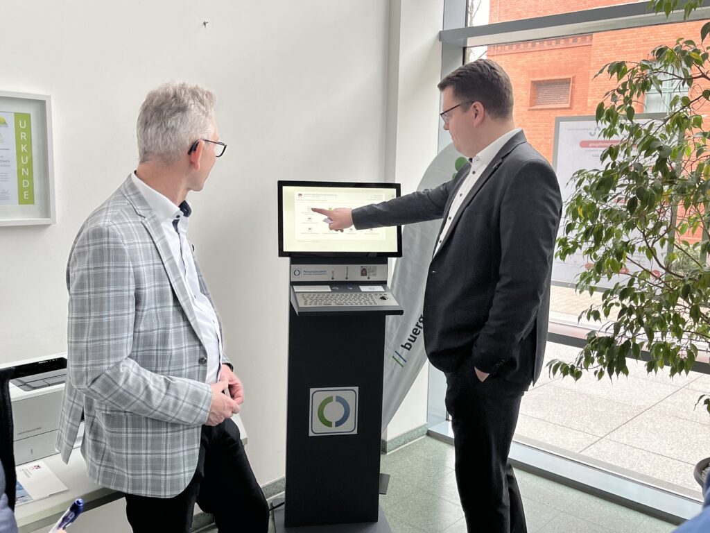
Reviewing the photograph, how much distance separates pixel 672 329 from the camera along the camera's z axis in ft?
7.03

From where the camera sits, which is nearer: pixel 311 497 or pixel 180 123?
pixel 180 123

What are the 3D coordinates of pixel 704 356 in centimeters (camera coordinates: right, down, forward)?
(158, 41, 274)

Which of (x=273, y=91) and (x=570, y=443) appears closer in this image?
(x=273, y=91)

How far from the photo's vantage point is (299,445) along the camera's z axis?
245 cm

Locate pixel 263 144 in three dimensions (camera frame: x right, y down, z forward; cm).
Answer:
(-41, -54, 267)

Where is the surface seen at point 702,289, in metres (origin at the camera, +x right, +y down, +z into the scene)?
(1.13, 0.07, 1.97)

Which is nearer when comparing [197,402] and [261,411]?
[197,402]

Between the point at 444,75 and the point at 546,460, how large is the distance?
2.22m

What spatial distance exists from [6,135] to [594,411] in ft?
10.2

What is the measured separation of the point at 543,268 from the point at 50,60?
1.70m

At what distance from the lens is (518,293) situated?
5.91 feet

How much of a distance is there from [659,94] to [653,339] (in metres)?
1.27

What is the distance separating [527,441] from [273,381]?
5.26 ft

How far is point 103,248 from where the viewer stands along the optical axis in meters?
1.41

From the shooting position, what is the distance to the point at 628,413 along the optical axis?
328 cm

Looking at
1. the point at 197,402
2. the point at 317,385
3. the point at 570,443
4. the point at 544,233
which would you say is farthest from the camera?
the point at 570,443

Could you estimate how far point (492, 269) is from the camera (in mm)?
1947

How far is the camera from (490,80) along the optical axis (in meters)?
1.99

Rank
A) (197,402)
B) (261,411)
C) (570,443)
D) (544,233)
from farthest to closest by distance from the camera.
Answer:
(570,443), (261,411), (544,233), (197,402)

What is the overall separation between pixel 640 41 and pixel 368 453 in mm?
2273

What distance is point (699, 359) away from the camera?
2744 millimetres

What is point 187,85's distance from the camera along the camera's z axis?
1628mm
